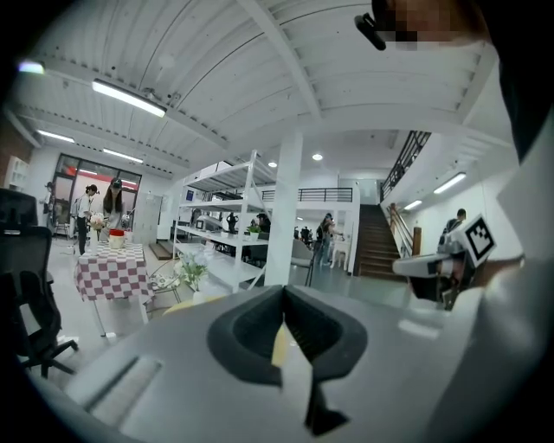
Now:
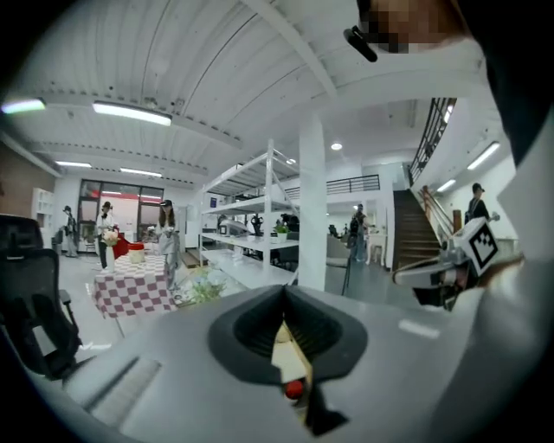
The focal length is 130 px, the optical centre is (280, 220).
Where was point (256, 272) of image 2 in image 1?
[228, 266]
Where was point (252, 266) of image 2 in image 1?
[223, 261]
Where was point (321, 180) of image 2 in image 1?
[294, 190]
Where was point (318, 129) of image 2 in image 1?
[298, 144]
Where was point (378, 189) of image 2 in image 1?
[350, 201]
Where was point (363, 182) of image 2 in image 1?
[337, 193]
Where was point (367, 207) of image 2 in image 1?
[338, 216]
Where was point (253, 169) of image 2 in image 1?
[235, 172]
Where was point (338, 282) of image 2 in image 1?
[300, 281]
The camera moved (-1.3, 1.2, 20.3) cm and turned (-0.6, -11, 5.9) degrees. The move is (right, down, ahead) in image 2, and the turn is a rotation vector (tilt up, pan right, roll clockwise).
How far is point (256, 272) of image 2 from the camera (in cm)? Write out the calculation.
Same point in image 1: (228, 266)
Lens distortion: small
Corrected for the turn = (228, 266) rotated by (0.6, 11, -5.9) degrees = (260, 266)
Shift in y = 266 − 272 = -6 px, too small to triangulate
Depth ≈ 158.5 cm
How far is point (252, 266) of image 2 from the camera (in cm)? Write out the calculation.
Same point in image 1: (223, 261)
Lens distortion: small
Corrected for the turn = (223, 261) rotated by (0.6, 11, -5.9) degrees = (255, 261)
Shift in y = 261 − 266 = -5 px, too small to triangulate
Depth ≈ 176.4 cm
